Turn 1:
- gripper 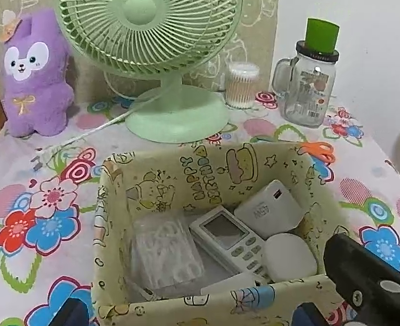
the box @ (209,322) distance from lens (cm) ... 17.4
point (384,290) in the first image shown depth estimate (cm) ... 6.4
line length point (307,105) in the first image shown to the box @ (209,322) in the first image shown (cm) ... 40.4
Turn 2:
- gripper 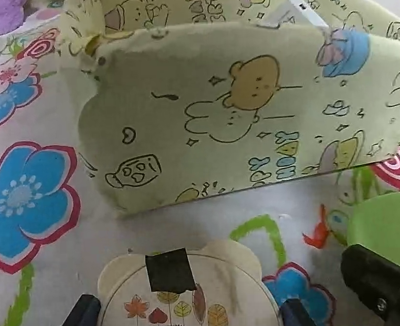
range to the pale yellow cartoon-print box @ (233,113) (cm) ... 11.3
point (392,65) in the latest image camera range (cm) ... 11.3
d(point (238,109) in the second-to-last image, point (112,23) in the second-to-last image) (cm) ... 29.6
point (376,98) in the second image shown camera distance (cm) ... 12.8
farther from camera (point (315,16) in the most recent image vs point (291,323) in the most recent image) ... point (315,16) in the most recent image
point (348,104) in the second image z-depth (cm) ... 12.6
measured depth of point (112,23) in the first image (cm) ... 30.0
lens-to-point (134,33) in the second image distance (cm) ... 8.0
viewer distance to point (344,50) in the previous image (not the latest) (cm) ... 57.3
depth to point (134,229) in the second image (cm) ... 14.8
